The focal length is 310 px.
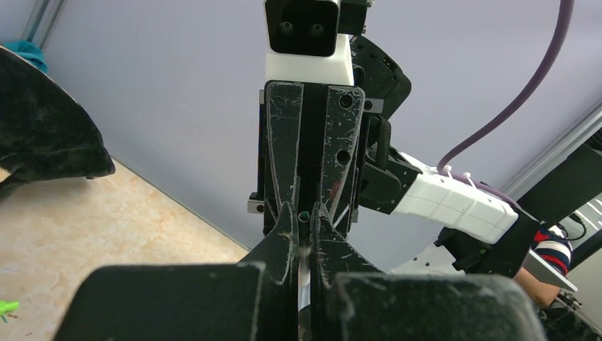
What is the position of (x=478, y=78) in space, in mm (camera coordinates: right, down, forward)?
(354, -189, 624)

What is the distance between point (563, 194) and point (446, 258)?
545 millimetres

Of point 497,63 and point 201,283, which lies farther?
point 497,63

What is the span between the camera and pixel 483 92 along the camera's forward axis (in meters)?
0.632

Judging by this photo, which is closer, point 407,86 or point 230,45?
point 407,86

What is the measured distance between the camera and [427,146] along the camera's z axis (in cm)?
67.6

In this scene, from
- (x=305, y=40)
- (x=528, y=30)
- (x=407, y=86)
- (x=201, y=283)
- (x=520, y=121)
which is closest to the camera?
(x=201, y=283)

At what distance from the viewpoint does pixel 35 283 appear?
0.375 meters

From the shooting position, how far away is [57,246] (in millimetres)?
426

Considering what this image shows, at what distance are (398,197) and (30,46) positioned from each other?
2.582 ft

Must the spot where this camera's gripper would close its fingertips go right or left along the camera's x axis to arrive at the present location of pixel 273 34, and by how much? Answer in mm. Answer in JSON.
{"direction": "left", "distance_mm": 19}

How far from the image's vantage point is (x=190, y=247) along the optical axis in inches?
23.36

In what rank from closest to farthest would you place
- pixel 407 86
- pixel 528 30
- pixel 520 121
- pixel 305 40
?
pixel 305 40, pixel 407 86, pixel 528 30, pixel 520 121

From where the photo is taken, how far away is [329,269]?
73 millimetres

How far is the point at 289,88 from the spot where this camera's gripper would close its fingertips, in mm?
74

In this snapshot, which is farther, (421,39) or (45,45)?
(45,45)

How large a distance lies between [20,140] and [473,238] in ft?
1.886

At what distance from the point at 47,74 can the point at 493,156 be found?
100.6 centimetres

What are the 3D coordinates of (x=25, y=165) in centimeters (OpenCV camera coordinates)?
(-32.6, -0.5, 35.2)

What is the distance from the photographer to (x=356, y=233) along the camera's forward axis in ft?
2.500

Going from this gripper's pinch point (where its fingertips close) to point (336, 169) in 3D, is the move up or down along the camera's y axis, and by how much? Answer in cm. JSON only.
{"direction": "up", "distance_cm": 2.0}

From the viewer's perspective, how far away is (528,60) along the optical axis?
1.991 feet

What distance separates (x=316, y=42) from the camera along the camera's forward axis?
0.184 metres

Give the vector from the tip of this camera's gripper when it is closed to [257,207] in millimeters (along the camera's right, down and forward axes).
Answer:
(-35, 8, 73)

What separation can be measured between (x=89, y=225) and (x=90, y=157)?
12.1 cm

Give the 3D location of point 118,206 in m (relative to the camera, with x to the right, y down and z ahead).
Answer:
(-0.343, 0.065, 0.556)

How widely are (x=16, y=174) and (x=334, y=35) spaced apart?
0.390 meters
